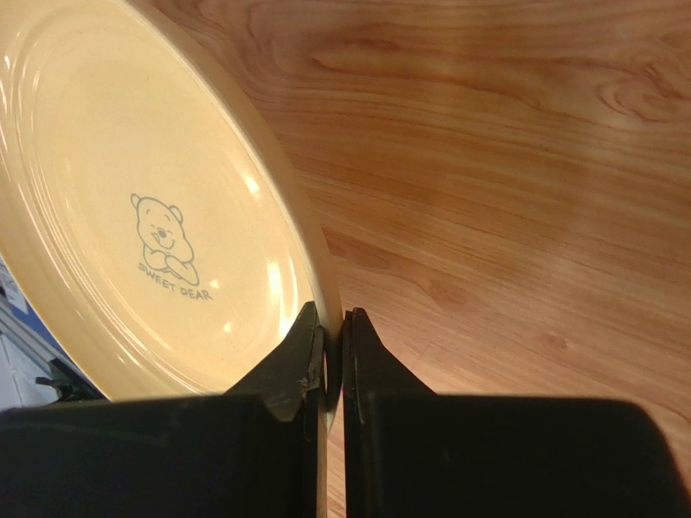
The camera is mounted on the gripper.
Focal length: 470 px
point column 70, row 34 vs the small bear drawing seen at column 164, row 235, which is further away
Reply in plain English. I think the small bear drawing seen at column 164, row 235.
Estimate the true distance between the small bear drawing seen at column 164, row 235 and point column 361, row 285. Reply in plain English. Looks like 107 millimetres.
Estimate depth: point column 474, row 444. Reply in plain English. 32 millimetres from the camera.
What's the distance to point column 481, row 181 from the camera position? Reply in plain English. The depth is 190 millimetres.
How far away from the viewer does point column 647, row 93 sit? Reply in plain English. Looks like 148 millimetres.
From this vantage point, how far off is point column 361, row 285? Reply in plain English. Point column 361, row 285 sits about 247 millimetres away.
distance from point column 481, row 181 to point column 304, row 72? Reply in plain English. 101 millimetres or so.
